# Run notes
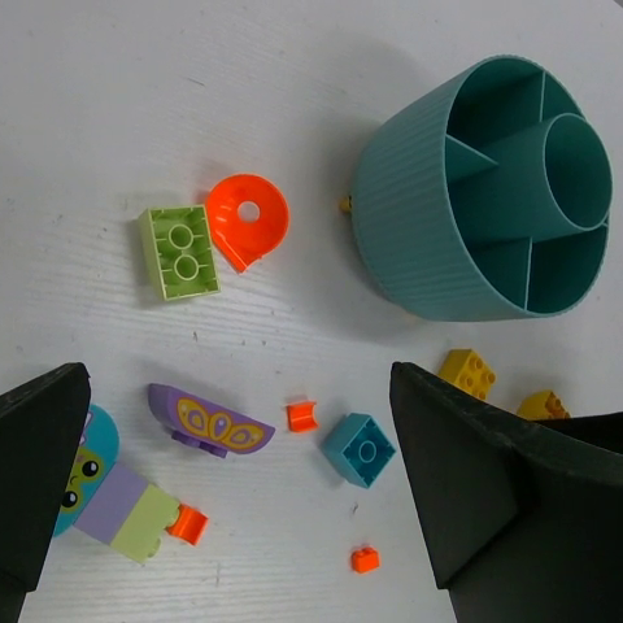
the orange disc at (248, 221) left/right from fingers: 0.2 cm right
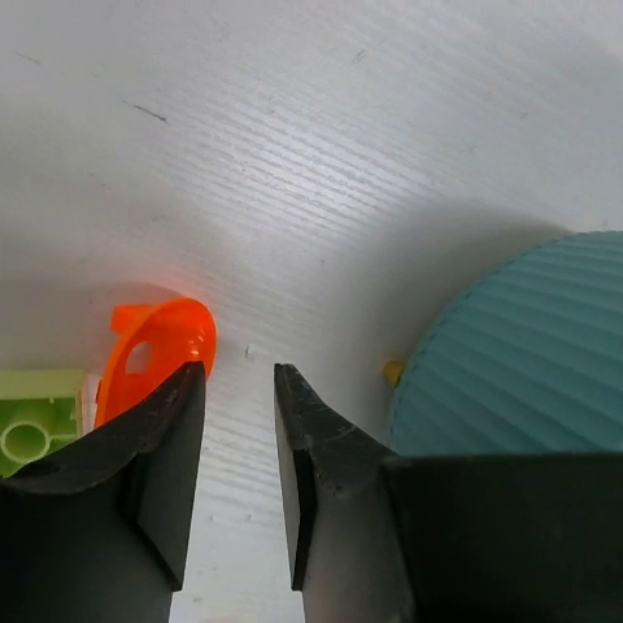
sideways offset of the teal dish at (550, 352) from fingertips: 7.6 cm right
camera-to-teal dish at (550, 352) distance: 11.9 cm
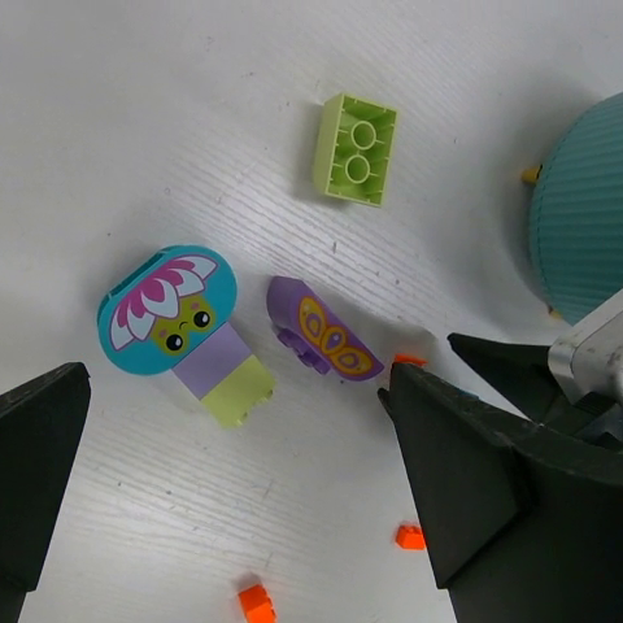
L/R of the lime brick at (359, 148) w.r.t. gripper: Right
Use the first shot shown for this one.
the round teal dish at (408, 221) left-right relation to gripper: Right
